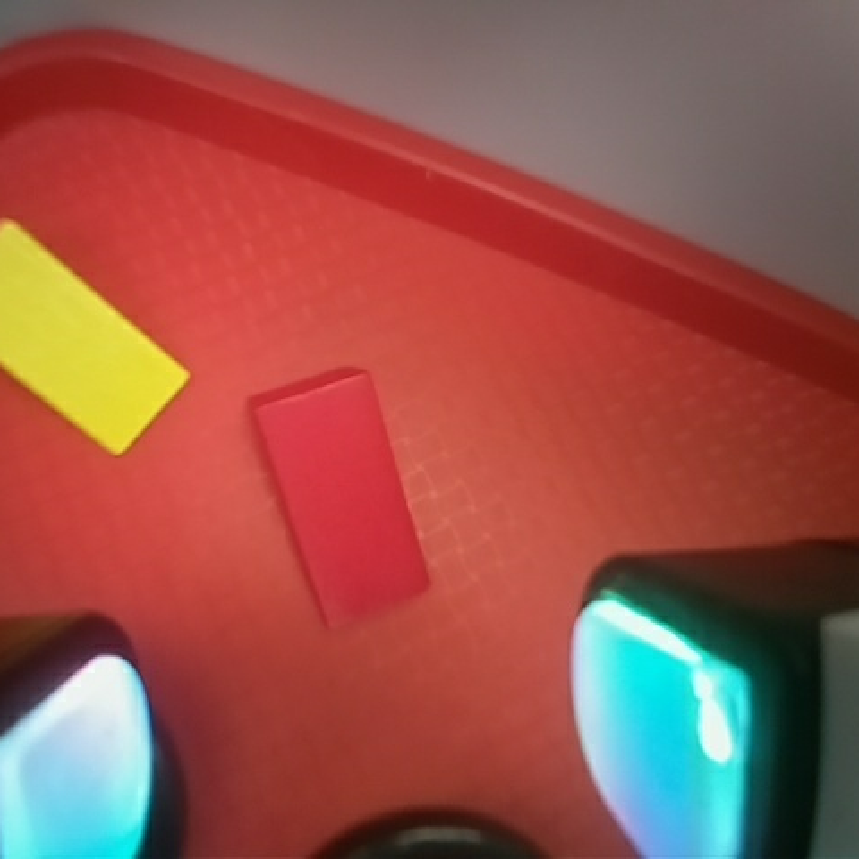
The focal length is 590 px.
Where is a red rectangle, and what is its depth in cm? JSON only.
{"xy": [339, 494], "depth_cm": 14.3}
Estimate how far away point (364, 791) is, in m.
0.14
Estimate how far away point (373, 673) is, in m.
0.15
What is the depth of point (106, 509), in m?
0.15
